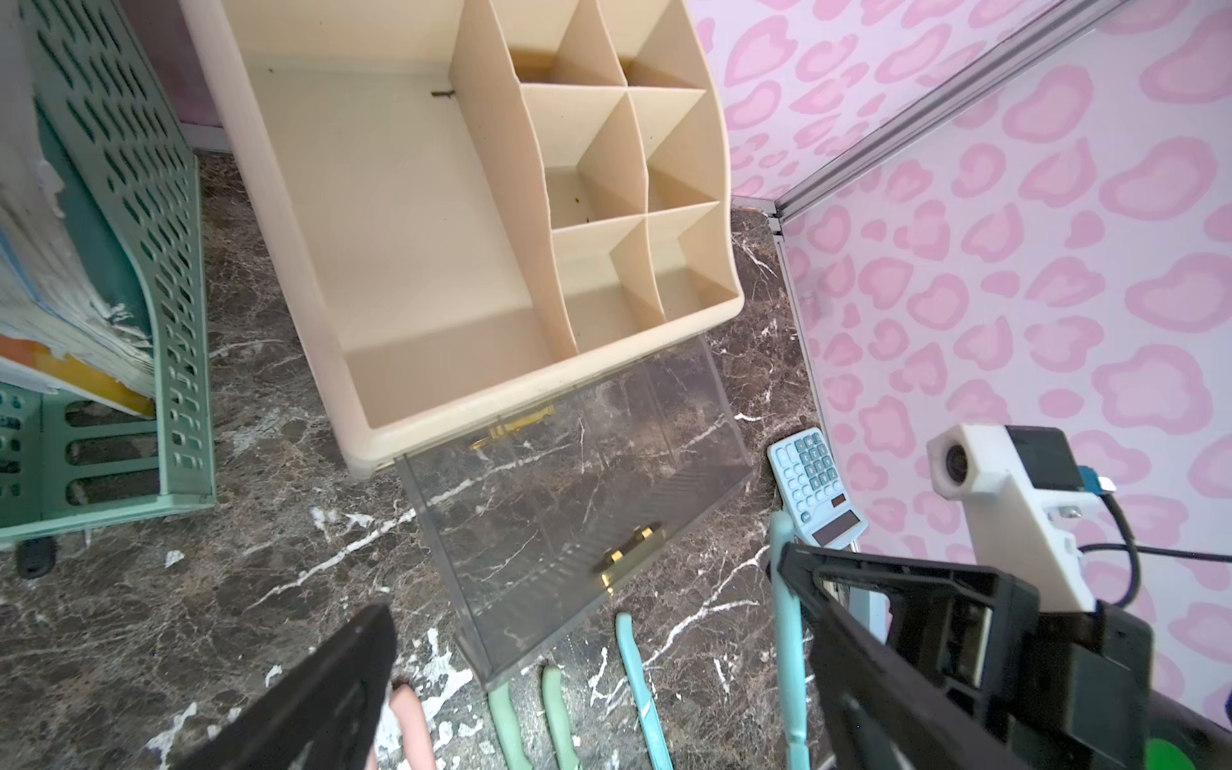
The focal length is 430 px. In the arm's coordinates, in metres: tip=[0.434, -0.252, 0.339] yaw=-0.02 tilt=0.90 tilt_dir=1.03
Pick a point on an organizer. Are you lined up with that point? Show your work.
Organizer: at (481, 153)
Spot straight below the gripper: (399, 546)
Gap right in the image ~ -0.015 m, ignoring height (the point only appears right of the landing spot because of the viewpoint)
Gap up in the image ~ 0.175 m
Image right, in the arm's axes = (cos(yaw), sin(yaw)) = (cos(-0.02), sin(-0.02)) = (1.000, -0.020)
Image up, in the arm's axes = (-sin(yaw), cos(yaw)) = (0.020, 1.000)
Move = gap right * image right + gap up * image up = -0.015 * (1.000, -0.020) + 0.175 * (0.020, 1.000) = (-0.011, 0.175) m
Goal = tip + move = (0.434, -0.252) + (-0.011, 0.175) = (0.423, -0.077) m
Distance to move = sqrt((-0.011)**2 + 0.175**2) = 0.175 m
Lined up (within 0.02 m)? 0.175 >= 0.02, so no
